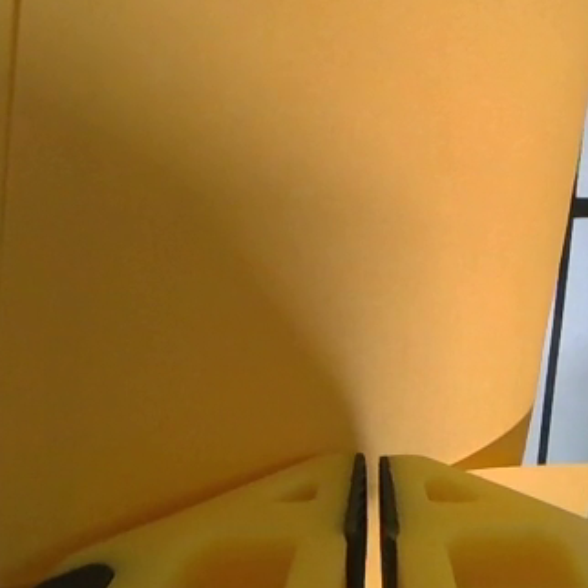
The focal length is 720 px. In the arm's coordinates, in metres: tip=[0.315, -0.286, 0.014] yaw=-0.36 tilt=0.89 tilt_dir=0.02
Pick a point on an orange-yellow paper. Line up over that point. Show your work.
Orange-yellow paper: pixel (311, 8)
Where the gripper would land: (334, 469)
Gap right in the picture: about -0.005 m
Gap up in the picture: about 0.060 m
Picture right, in the arm's axes = (cos(yaw), sin(yaw)) = (cos(-0.36), sin(-0.36)) = (0.936, -0.352)
Picture up, in the arm's axes = (-sin(yaw), cos(yaw)) = (0.352, 0.936)
Move = gap right * picture right + gap up * picture up = -0.005 * (0.936, -0.352) + 0.060 * (0.352, 0.936) = (0.016, 0.058) m
New position = tip + move = (0.315, -0.286) + (0.016, 0.058) = (0.331, -0.228) m
Distance to move = sqrt(0.016^2 + 0.058^2) = 0.060 m
Lined up before the move (within 0.02 m)? 0.060 >= 0.02, so no
